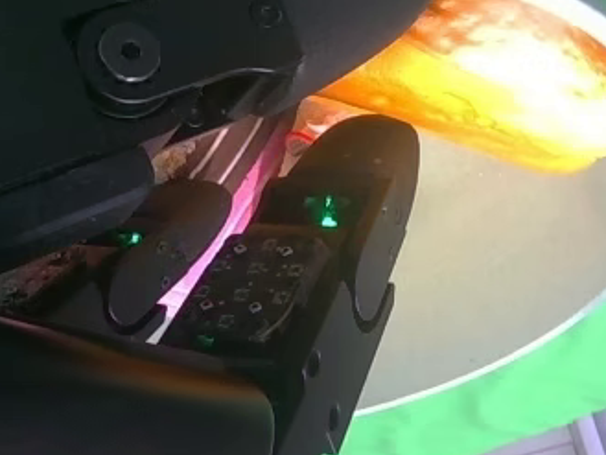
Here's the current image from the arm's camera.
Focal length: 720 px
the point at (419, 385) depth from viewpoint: 9.4 inches
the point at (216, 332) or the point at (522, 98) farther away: the point at (522, 98)
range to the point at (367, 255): 4.8 inches
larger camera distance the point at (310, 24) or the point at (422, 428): the point at (422, 428)
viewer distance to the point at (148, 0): 3.1 inches
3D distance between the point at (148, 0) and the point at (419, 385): 7.3 inches
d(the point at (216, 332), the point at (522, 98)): 3.3 inches
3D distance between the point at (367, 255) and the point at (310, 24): 1.7 inches
